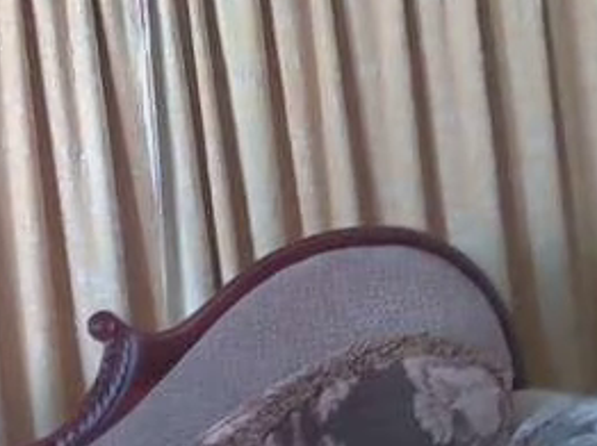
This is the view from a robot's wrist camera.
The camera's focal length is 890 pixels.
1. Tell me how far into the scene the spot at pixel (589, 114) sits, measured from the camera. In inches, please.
100.1 in
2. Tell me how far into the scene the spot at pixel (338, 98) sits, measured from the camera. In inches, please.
96.4 in
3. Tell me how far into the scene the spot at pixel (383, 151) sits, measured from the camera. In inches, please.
96.8 in
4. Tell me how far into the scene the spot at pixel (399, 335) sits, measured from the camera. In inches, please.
62.6 in
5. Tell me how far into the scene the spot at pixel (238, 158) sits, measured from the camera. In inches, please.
94.0 in
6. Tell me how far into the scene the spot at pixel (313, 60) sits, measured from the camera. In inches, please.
96.3 in
